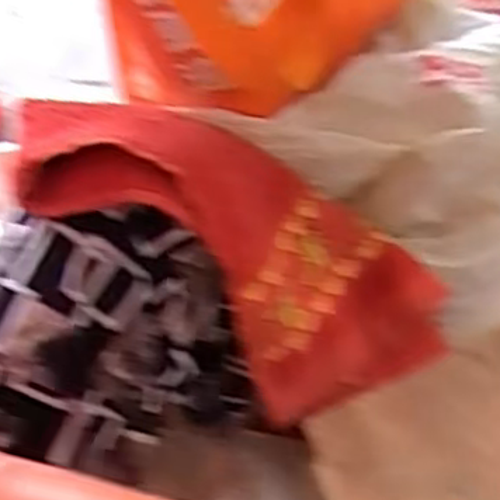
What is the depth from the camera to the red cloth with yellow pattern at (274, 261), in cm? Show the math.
Edges: (29, 101), (367, 389)
True size across the line of sight ≈ 26.9 cm
Apparent size = sqrt((367 - 29)^2 + (389 - 101)^2) = 444 px
Focal length ≈ 900 px
Depth = focal length * true size / apparent size = 900 * 26.9 / 444 = 54.5 cm
